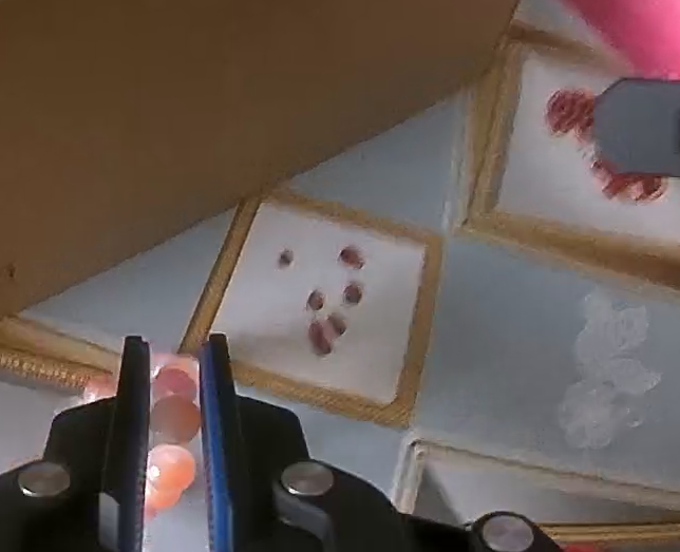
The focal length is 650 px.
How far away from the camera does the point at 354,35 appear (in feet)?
0.557

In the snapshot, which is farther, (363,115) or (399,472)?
(363,115)

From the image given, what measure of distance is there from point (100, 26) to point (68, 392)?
0.324 feet

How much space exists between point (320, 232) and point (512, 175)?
3.29 inches

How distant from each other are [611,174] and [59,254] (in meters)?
0.215

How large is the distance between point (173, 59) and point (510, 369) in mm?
134

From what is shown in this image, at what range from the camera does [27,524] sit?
0.067 meters

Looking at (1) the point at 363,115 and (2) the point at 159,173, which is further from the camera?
(1) the point at 363,115

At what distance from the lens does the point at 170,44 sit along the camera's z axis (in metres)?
0.124

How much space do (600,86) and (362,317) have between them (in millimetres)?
178

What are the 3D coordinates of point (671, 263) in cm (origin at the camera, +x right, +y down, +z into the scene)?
(13.4, -0.1, 23.7)

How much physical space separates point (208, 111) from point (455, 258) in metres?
0.099

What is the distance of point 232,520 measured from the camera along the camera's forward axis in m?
0.079

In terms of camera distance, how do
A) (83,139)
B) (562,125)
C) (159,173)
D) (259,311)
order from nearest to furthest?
(83,139)
(159,173)
(259,311)
(562,125)

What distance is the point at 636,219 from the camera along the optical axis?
244 mm

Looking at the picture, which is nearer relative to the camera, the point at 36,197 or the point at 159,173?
the point at 36,197

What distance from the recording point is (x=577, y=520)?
0.176 m

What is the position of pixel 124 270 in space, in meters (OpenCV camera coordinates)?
(-0.063, -0.001, 0.182)

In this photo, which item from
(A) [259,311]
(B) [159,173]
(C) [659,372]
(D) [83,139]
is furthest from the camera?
(C) [659,372]

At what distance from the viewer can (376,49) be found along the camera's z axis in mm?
184

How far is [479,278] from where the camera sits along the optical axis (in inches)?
8.34

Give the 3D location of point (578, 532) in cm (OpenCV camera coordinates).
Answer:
(7.4, 7.6, 17.4)

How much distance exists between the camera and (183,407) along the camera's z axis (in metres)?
0.128
